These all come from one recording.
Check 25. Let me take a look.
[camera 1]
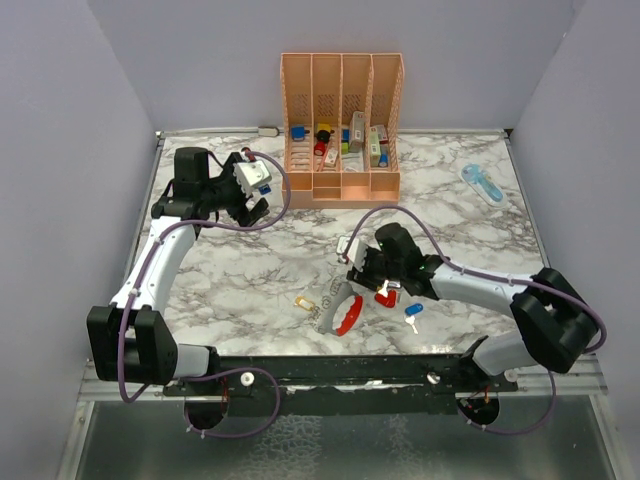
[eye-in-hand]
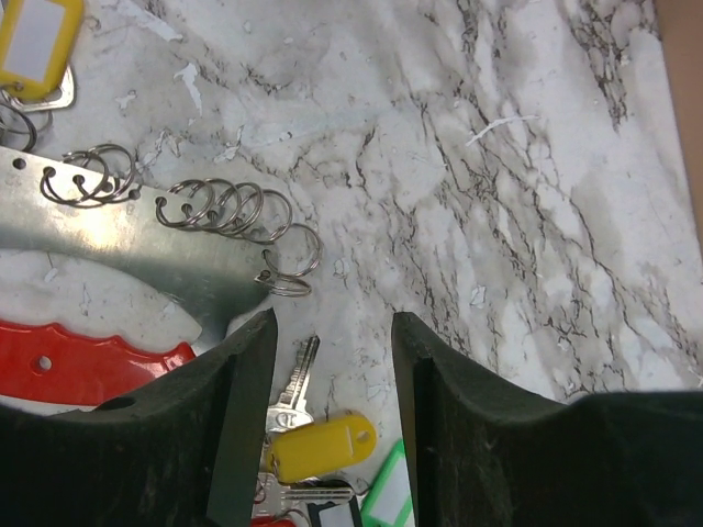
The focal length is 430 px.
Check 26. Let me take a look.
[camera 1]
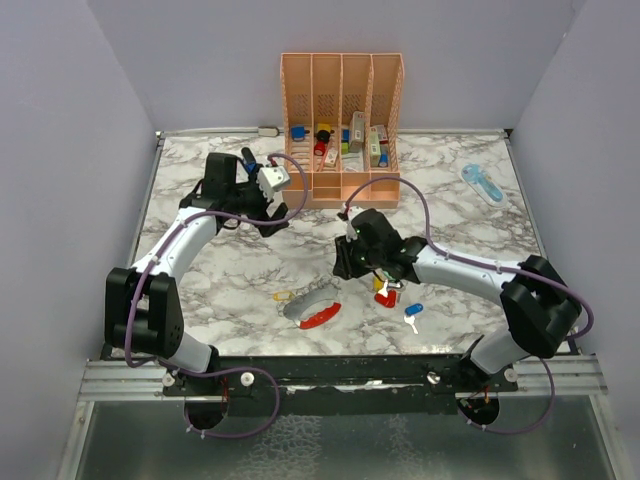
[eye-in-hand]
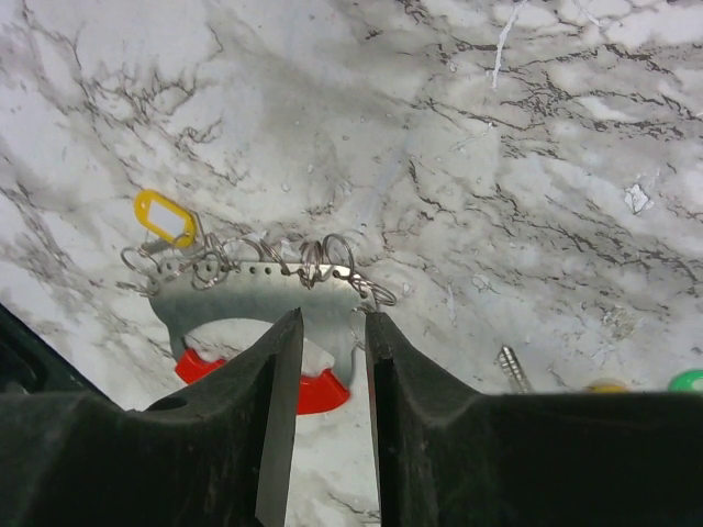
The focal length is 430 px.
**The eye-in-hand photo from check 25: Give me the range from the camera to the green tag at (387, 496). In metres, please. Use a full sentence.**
Measured from the camera, the green tag at (387, 496) is 0.196 meters away.

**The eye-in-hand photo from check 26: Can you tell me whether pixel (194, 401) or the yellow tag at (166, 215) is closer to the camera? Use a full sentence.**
Between pixel (194, 401) and the yellow tag at (166, 215), the one closer to the camera is pixel (194, 401).

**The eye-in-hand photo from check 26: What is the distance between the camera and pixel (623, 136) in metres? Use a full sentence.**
Relative to the camera, pixel (623, 136) sits at a depth of 0.164 meters.

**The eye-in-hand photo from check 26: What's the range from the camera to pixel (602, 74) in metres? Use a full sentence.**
From the lens, pixel (602, 74) is about 0.163 meters away.

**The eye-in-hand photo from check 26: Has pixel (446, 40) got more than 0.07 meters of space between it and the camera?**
yes

